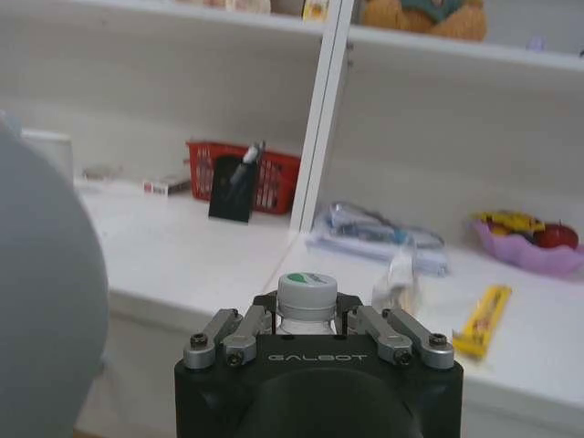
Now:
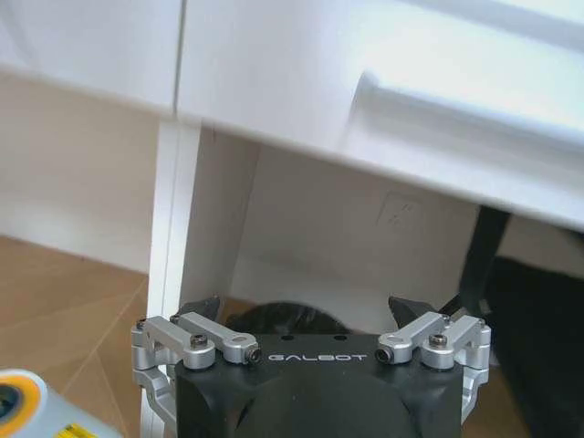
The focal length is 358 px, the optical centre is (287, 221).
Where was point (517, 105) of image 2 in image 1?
out of view
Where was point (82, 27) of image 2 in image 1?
[160, 384]
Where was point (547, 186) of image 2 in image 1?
out of view
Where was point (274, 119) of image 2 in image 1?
out of view
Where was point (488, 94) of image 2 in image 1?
out of view
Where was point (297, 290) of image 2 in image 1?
out of view
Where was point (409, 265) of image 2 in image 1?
out of view
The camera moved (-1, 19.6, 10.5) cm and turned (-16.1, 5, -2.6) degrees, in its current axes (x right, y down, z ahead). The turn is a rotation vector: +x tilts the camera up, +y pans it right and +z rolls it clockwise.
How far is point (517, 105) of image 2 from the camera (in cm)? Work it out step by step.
Same point in image 1: out of view, so can't triangulate
Depth by eye ≈ 25.7 cm
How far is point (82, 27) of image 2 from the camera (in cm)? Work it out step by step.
Same point in image 1: (160, 384)
Lens distortion: small
Without the rotation = (160, 384) rotated by (16.1, -5, 2.6) degrees = (131, 271)
Disparity in y = 271 - 27 = 244 px
Pixels from centre = 271 - 221 = 50 px
Depth = (focal length × move down - pixels from centre × move ahead) / disparity = (358 × 19.6 - 50 × 10.5) / 244 = (7016.8 - 525) / 244 = 6491.8 / 244 = 26.6 cm
